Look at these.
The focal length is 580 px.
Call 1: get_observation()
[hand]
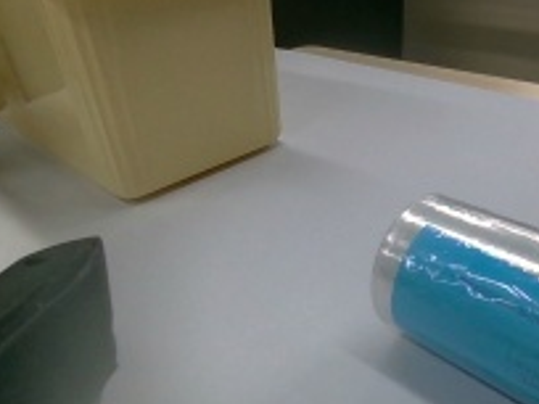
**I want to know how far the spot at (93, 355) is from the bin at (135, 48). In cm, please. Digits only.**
28.9

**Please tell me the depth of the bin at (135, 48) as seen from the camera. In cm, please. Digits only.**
34.4

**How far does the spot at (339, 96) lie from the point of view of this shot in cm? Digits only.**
52.9

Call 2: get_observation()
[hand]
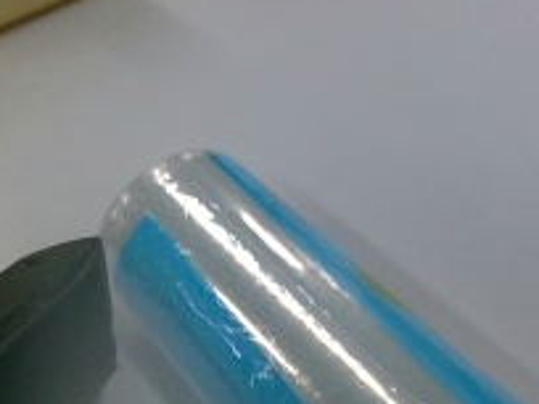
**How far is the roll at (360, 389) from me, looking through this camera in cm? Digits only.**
12.5

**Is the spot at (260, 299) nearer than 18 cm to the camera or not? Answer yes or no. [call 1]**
no

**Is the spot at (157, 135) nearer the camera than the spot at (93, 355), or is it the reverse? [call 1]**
spot at (93, 355)

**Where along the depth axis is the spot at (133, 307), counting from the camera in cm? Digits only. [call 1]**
28.4

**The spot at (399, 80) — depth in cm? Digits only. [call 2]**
27.8

